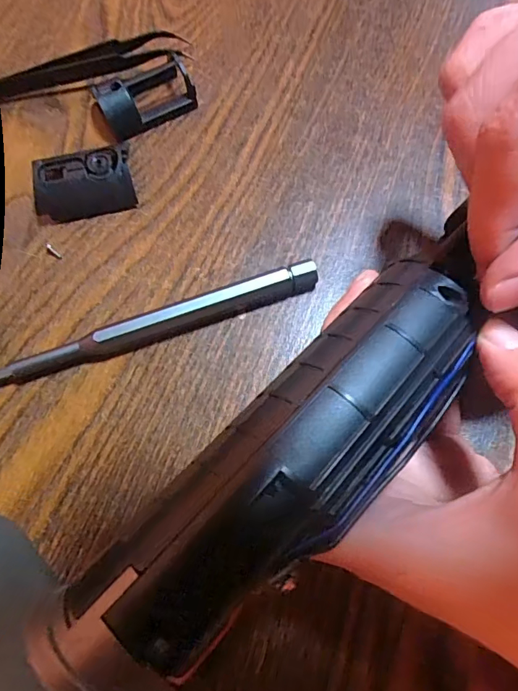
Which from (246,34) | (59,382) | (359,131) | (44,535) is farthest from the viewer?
(246,34)

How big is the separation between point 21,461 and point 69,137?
15.2 centimetres

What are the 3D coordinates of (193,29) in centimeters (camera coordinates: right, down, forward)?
(-3.4, -16.6, 25.2)

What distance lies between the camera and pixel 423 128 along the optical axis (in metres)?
0.224

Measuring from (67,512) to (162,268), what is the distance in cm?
10.2

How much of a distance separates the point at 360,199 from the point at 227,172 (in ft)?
0.202

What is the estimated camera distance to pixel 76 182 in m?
0.208

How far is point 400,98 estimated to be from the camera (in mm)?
231

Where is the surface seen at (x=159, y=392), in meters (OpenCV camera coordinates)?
(-0.038, 0.018, 0.186)

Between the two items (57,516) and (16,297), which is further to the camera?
(16,297)

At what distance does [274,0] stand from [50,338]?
213 millimetres

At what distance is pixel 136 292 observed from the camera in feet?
0.660

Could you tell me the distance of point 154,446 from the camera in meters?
0.180

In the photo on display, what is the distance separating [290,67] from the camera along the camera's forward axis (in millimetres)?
240

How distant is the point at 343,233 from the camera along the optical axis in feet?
0.685

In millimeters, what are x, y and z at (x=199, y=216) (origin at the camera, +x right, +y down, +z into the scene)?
(-26, -57, 213)

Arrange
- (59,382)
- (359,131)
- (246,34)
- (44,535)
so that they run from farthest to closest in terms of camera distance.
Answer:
(246,34) > (359,131) > (59,382) > (44,535)

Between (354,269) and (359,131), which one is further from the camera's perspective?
(359,131)

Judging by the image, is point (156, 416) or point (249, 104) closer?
point (156, 416)

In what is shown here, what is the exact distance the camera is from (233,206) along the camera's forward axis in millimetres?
215

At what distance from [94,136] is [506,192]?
0.635 ft

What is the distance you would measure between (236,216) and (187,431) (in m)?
0.096

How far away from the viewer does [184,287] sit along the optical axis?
0.664ft
